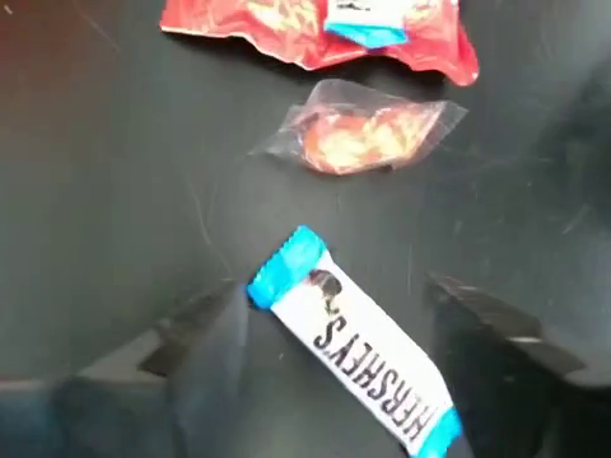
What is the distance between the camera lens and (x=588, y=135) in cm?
20.0

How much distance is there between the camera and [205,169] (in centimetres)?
15.0

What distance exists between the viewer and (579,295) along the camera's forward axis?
7.17 inches

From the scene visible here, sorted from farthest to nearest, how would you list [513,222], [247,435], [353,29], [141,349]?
[513,222], [353,29], [247,435], [141,349]

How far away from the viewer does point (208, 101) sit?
6.10 inches

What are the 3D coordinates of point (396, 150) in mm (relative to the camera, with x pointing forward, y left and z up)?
(158, -34, 30)

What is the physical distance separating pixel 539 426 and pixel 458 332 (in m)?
0.024

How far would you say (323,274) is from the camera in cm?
15.0

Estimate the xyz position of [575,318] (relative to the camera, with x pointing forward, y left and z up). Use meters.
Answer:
(0.179, -0.115, -0.038)

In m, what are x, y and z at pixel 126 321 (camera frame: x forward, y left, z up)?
(0.134, 0.059, -0.030)

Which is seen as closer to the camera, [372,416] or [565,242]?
[372,416]

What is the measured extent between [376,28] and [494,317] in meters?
0.124

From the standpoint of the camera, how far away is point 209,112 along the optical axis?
0.154 meters

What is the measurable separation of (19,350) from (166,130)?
8.7 centimetres

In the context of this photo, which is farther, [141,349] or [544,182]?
[544,182]

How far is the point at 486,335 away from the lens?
0.249 ft

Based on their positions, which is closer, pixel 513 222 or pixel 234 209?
pixel 234 209

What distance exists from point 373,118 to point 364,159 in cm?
1.9

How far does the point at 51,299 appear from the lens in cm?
13.0

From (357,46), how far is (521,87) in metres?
0.087

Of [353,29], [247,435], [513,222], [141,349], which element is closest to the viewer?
[141,349]

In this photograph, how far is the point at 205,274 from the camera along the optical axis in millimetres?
143

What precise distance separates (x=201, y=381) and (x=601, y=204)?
202 millimetres
